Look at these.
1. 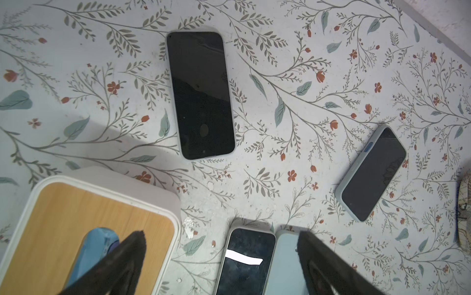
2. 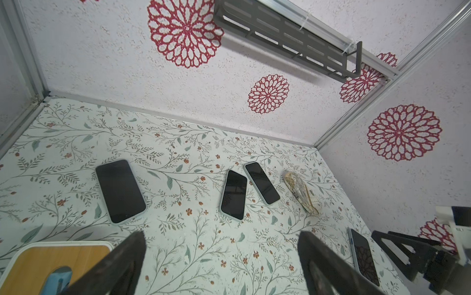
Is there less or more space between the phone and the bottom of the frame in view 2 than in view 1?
less
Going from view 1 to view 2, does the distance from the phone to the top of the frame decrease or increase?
increase
